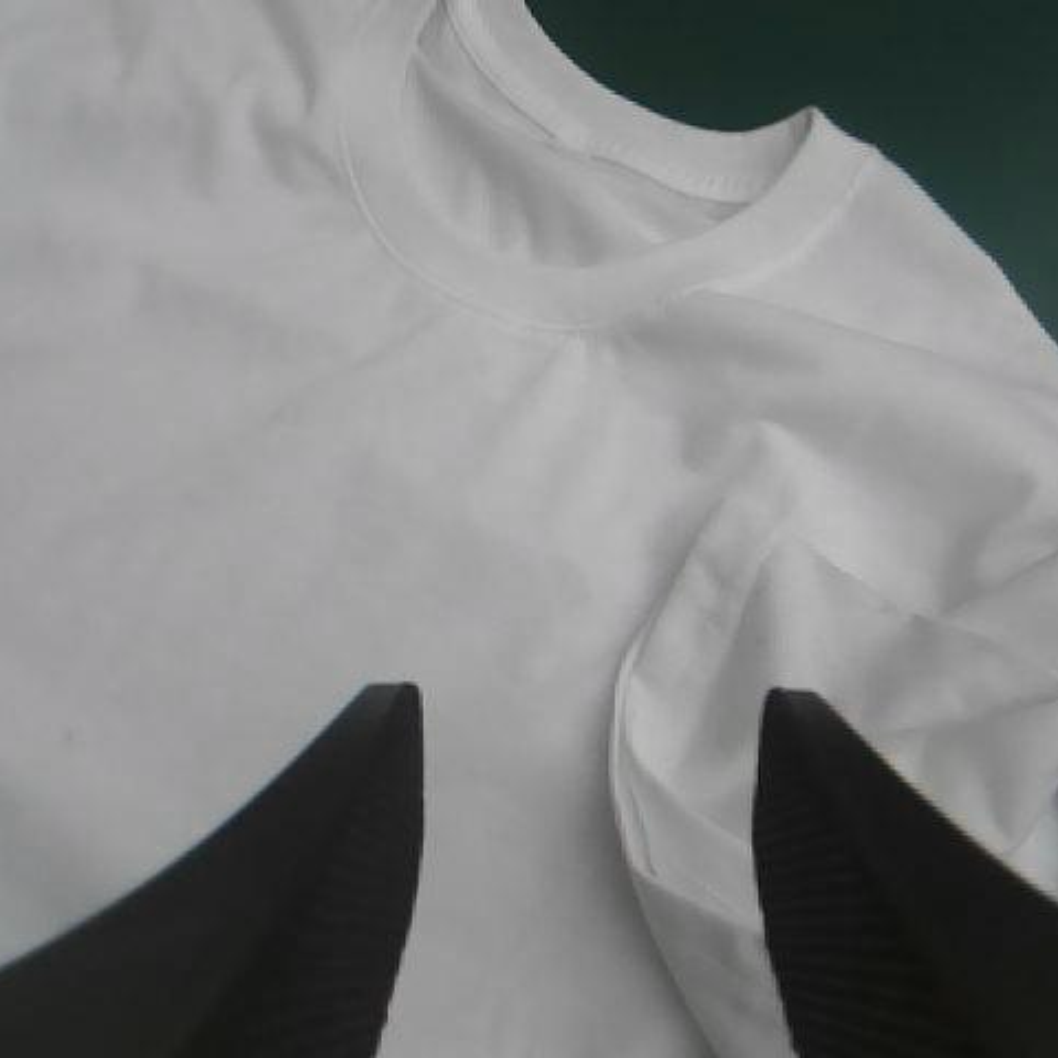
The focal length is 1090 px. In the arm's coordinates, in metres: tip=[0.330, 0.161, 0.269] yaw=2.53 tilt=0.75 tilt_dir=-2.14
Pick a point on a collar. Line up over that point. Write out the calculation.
Collar: pixel (624, 289)
Where the gripper would land: (605, 854)
Error right in the picture ≈ 0.005 m
Error up in the picture ≈ 0.169 m
Picture right, in the arm's axes = (cos(yaw), sin(yaw)) = (cos(2.53), sin(2.53)) = (-0.819, 0.574)
Picture up, in the arm's axes = (-sin(yaw), cos(yaw)) = (-0.574, -0.819)
Move = error right * picture right + error up * picture up = 0.005 * (-0.819, 0.574) + 0.169 * (-0.574, -0.819) = (-0.101, -0.136) m
New position = tip + move = (0.330, 0.161) + (-0.101, -0.136) = (0.229, 0.025) m
Length of the move = sqrt((-0.101)^2 + (-0.136)^2) = 0.169 m
Lined up to begin with (within 0.02 m)? 0.169 >= 0.02, so no
